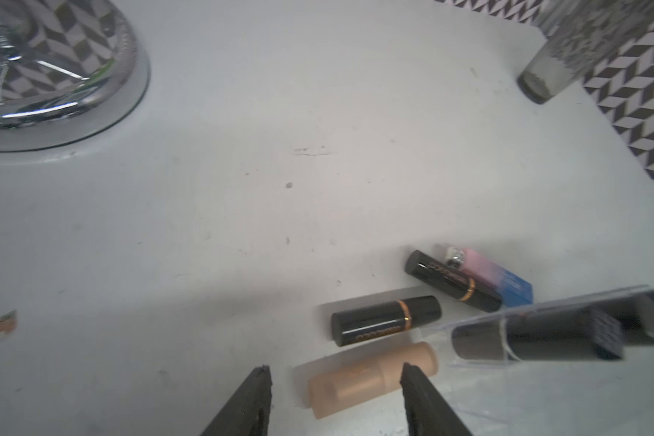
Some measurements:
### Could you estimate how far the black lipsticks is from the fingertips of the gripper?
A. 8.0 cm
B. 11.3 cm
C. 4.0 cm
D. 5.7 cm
A

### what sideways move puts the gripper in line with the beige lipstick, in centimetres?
right by 1.8 cm

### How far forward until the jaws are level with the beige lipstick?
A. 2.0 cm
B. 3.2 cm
B

